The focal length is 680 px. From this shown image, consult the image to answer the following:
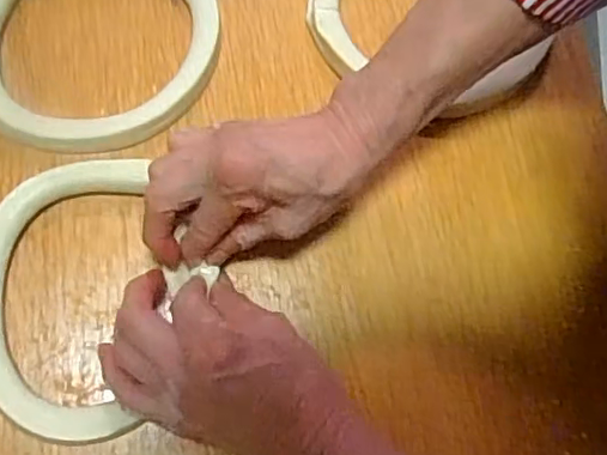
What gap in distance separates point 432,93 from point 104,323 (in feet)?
0.75

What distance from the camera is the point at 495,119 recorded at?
0.47 metres

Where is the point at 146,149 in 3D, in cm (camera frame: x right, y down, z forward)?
(-10.3, -5.2, 43.4)

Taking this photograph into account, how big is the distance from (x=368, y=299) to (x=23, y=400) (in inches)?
8.23

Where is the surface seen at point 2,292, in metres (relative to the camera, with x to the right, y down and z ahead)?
(-0.180, 0.039, 0.393)

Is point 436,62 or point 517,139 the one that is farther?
point 517,139

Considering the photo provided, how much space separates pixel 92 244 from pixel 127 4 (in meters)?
0.18

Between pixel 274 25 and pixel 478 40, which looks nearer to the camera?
pixel 478 40

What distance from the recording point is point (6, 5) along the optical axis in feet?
1.42

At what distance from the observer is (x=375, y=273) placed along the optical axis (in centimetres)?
43.3

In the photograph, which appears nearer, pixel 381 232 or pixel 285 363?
pixel 285 363

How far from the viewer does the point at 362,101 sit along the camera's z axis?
1.210 ft

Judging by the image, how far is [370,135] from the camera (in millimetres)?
364

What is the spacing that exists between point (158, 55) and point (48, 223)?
138 millimetres

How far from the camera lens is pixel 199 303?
35.2cm

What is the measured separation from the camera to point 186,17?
0.47 meters

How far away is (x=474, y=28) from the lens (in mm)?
346

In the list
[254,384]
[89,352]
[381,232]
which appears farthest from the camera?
[381,232]

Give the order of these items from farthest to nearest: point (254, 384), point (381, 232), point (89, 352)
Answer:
point (381, 232) > point (89, 352) > point (254, 384)

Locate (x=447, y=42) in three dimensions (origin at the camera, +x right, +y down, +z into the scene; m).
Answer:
(0.074, -0.096, 0.352)

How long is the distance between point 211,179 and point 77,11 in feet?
0.65

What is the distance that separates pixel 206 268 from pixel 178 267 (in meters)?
0.02

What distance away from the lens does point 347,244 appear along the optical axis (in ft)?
1.42
